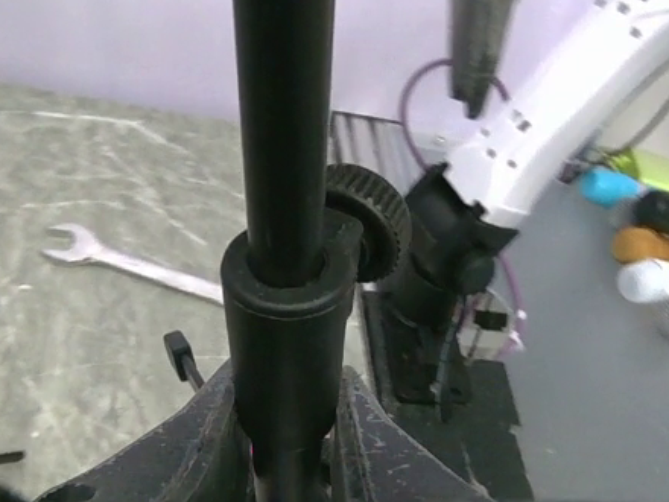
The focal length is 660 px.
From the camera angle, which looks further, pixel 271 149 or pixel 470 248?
pixel 470 248

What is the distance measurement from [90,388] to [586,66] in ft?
1.340

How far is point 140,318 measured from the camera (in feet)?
1.716

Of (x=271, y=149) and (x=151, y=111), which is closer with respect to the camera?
(x=271, y=149)

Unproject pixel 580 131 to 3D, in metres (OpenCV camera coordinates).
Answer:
(0.168, -0.081, 0.458)

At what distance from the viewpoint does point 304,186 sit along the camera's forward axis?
84mm

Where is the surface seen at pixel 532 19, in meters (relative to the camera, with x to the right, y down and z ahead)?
(0.216, -0.252, 0.737)

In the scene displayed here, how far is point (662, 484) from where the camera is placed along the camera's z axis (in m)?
0.558

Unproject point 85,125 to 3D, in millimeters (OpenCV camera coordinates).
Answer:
(-249, -125, 660)

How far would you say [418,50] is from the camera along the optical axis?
2.474 feet

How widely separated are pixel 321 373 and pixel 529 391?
52.4cm

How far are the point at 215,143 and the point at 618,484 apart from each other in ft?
1.653

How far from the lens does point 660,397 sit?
62.9 cm

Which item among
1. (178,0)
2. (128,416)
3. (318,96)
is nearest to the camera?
(318,96)

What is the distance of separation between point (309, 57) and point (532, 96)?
0.423 metres

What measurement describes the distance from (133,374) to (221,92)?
37.1 cm

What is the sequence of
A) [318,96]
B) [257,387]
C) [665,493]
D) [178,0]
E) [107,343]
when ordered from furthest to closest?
[178,0], [665,493], [107,343], [257,387], [318,96]

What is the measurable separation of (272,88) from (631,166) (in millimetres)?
876

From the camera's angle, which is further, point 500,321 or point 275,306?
point 500,321

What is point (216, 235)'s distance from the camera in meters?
0.610

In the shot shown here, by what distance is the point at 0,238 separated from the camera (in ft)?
1.763

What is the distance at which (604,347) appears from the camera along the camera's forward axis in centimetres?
65.5

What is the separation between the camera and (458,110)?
81.3cm
